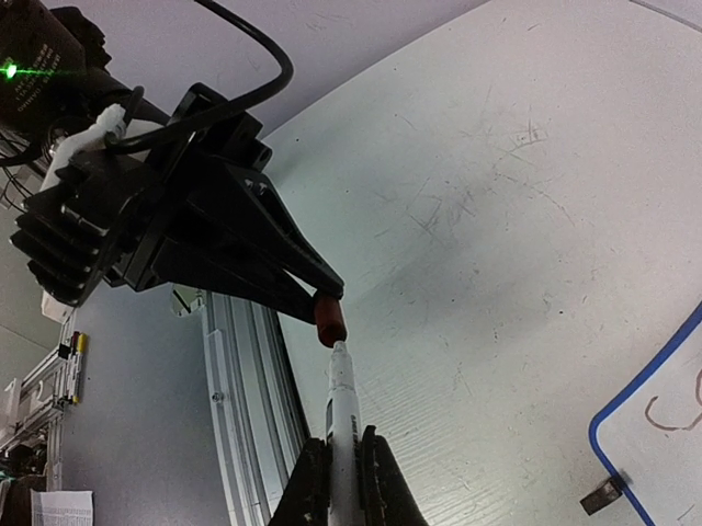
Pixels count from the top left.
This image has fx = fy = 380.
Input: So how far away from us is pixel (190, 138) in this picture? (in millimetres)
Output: 143
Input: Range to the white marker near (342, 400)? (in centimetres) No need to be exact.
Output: 11
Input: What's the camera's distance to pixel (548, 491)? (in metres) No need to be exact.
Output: 0.20
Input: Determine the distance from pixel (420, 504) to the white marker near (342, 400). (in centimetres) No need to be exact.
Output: 21
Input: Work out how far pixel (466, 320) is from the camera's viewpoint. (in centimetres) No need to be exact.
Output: 30
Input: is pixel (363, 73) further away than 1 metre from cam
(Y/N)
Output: N
